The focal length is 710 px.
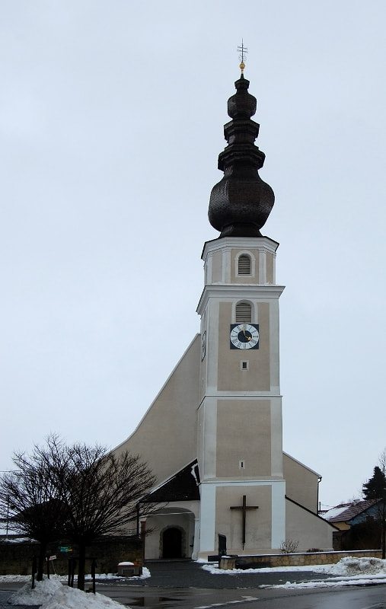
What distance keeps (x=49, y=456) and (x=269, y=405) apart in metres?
12.1

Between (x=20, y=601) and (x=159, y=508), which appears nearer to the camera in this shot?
(x=20, y=601)

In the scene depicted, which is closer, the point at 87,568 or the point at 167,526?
the point at 87,568

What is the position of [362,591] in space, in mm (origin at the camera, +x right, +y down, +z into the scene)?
(4131, 7005, 17359)

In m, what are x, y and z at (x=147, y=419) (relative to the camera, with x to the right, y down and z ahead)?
(-2.25, 5.68, 35.00)

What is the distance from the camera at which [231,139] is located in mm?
36625

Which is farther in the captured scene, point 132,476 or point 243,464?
point 243,464

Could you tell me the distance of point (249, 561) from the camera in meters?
24.3

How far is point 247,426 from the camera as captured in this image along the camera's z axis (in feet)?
103

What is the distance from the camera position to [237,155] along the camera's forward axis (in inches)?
1406

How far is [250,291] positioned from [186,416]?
716cm

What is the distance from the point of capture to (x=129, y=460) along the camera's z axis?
2716cm

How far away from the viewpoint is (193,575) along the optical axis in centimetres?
2338

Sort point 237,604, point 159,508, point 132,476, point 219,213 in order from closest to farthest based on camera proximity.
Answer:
point 237,604 < point 132,476 < point 159,508 < point 219,213

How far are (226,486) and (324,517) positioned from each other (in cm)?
2903

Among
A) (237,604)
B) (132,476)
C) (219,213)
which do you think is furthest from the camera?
(219,213)

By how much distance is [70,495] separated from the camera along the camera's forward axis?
1803 centimetres

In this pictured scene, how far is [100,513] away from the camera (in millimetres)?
17422

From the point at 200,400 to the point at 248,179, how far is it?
36.2ft

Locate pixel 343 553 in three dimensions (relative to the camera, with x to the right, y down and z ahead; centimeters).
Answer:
(546, 903, 2573)

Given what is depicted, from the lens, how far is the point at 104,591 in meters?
18.6

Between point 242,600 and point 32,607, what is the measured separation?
461 centimetres

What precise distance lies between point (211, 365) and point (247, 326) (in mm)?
2525
